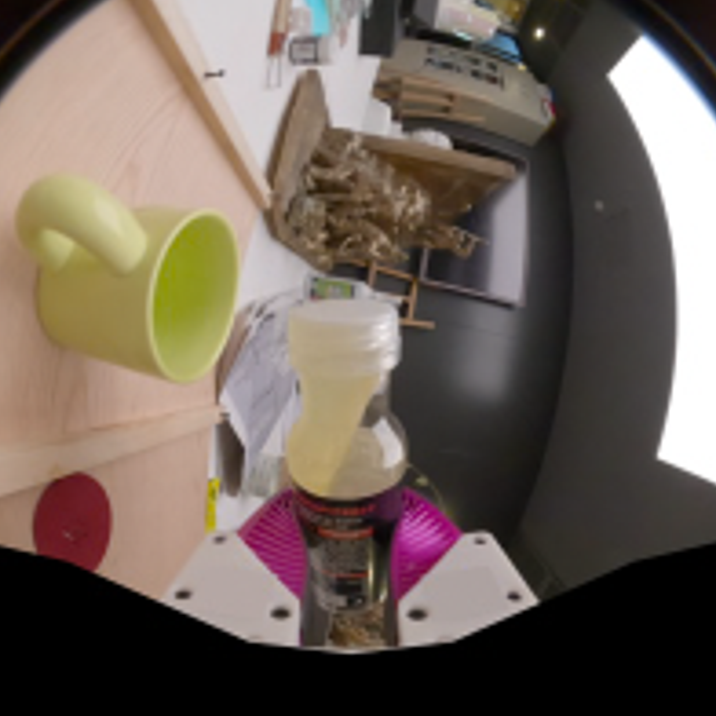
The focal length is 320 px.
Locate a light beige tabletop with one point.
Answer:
(107, 104)

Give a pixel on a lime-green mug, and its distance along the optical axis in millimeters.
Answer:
(144, 279), 85 millimeters

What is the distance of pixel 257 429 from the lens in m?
0.51

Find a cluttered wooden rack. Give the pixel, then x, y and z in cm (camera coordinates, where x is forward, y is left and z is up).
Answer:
[363,184], at (42.7, -0.9, 25.9)

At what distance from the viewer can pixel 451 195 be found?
0.61m

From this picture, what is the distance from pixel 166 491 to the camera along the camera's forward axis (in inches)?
10.23

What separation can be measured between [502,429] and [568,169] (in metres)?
2.79

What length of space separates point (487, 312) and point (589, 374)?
101.9cm

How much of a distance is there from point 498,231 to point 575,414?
163.3cm

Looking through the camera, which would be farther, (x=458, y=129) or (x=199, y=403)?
(x=458, y=129)

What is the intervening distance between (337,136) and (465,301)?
2.16 meters

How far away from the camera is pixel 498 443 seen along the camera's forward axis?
2.49 metres

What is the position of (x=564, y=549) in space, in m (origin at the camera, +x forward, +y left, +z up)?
(1.708, -1.608, -1.469)

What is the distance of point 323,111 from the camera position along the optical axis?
418mm

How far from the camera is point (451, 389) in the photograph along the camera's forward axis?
246.5 centimetres

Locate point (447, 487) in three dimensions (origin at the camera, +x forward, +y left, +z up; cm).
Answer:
(251.4, -77.4, -111.1)

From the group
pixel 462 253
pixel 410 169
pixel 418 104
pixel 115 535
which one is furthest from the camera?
pixel 418 104

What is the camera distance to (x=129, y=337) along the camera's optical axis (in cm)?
9.3

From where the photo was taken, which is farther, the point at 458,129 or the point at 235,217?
the point at 458,129

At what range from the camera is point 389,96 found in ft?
6.72

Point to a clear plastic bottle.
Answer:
[345,403]
